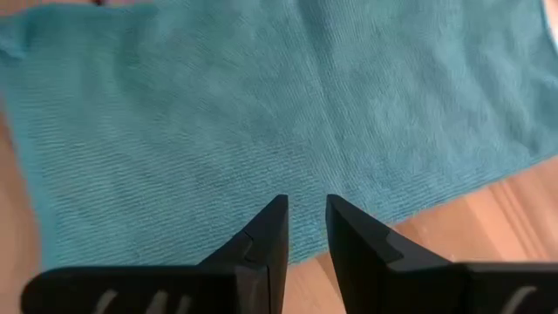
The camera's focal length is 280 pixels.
The camera sees the surface at x=504, y=21 at a depth of 7.0 inches.
The distance between the lens and the surface at x=223, y=82 is 5.8 inches.
The surface at x=318, y=192 sits 5.7 inches from the camera.
In this image, the depth of the surface at x=524, y=235 is roughly 6.2 inches.
The surface at x=492, y=118 sits 6.5 inches from the camera.
From the lens, the surface at x=335, y=44 is about 6.3 inches away.
The distance between the lens and the surface at x=281, y=131 is 5.8 inches.
The direct distance between the surface at x=223, y=82 and the surface at x=318, y=192 works out to 3.0 inches.
